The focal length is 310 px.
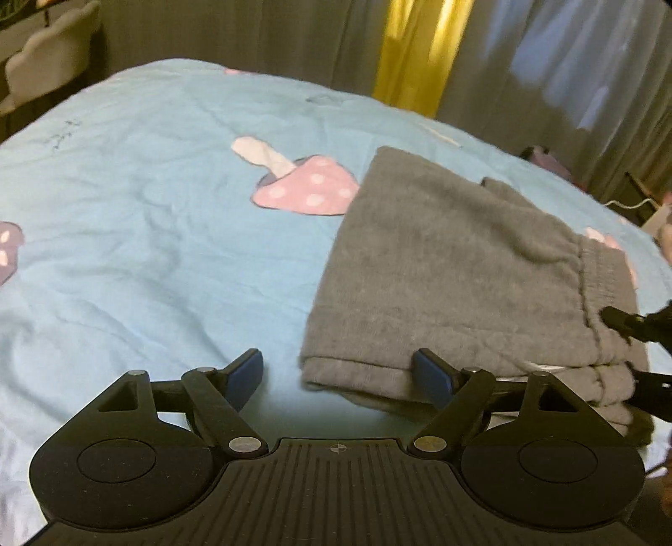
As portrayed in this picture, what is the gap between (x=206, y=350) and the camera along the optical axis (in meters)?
0.174

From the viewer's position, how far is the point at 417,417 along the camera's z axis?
15.4 cm

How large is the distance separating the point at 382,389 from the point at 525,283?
14.1cm

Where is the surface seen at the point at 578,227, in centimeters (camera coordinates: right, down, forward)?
(38.7, -8.3, 38.0)

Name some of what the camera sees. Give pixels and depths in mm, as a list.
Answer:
- pants [454, 269]: 197 mm

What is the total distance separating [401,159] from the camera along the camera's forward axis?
0.232 m

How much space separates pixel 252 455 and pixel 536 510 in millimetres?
59

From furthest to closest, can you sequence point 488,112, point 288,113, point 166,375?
1. point 488,112
2. point 288,113
3. point 166,375

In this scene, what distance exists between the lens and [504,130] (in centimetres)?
100.1

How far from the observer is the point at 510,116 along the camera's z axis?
3.115 feet

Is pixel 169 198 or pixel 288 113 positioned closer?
pixel 169 198

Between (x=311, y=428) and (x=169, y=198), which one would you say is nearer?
(x=311, y=428)

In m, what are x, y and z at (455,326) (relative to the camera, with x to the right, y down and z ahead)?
(0.072, 0.028, 0.175)

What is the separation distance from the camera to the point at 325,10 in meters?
0.741

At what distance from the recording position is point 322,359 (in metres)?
0.155

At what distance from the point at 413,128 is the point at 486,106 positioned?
2.576ft

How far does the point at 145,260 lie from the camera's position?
212 millimetres

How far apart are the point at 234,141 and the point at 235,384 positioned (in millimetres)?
287
